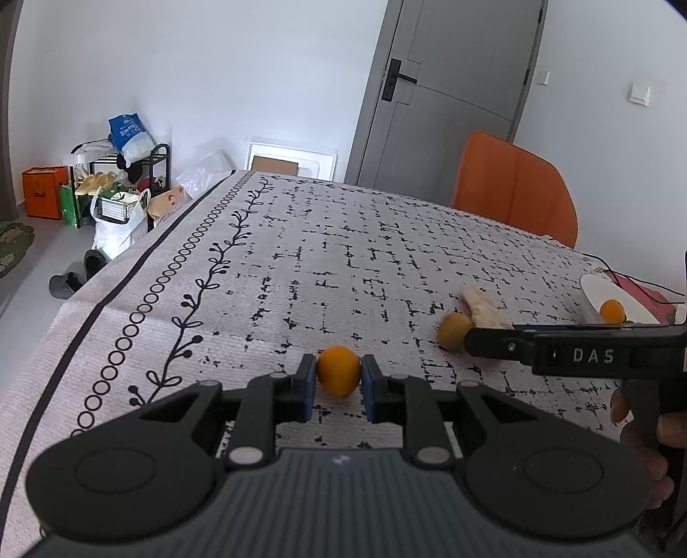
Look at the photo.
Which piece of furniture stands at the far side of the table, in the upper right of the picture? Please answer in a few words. A chair.
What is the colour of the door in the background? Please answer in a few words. Grey.
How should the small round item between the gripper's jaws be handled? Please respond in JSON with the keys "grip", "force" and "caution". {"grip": "close both jaws evenly on opposite sides", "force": "light", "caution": "avoid squeezing hard, as it may bruise or roll away"}
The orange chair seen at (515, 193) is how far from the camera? approximately 29.0 inches
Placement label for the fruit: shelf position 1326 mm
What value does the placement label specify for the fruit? The placement label specifies 1326 mm.
